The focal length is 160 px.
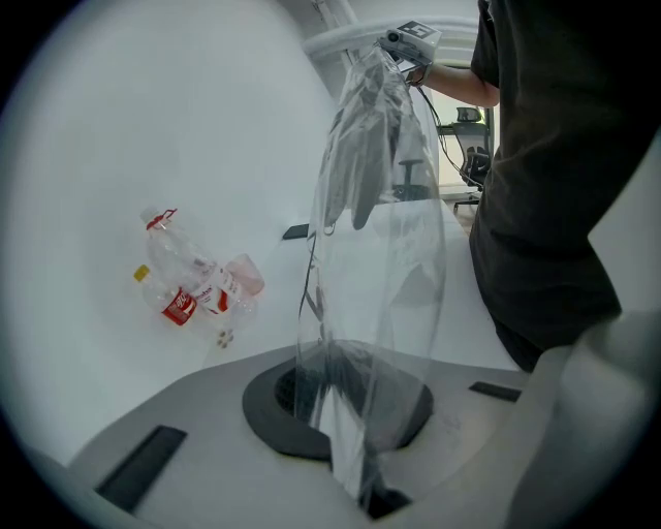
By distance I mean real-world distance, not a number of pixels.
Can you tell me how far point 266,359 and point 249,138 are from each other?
24.51 inches

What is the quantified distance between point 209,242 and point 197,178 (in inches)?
6.08

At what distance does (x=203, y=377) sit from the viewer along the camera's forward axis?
241mm

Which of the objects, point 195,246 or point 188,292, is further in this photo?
point 195,246

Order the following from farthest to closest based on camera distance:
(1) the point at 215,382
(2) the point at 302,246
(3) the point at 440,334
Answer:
(2) the point at 302,246 > (1) the point at 215,382 > (3) the point at 440,334

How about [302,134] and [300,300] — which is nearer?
[300,300]

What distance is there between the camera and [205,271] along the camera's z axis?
0.915 feet

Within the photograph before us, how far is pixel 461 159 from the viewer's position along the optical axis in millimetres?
1458

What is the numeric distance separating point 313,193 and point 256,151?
0.425 meters

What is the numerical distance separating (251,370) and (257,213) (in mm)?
429

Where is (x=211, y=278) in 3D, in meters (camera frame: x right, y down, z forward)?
(-0.220, 0.026, 0.247)

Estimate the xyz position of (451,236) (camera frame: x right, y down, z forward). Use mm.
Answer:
(301, -70, 326)

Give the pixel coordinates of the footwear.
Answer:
[360, 155]

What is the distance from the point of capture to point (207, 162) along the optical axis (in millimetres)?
281

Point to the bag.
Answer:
[377, 269]

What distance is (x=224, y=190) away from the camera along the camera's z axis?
1.117 feet

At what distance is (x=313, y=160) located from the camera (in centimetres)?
83.2

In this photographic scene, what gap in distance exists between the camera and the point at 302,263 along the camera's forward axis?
1.427ft

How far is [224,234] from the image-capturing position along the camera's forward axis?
34.9 centimetres
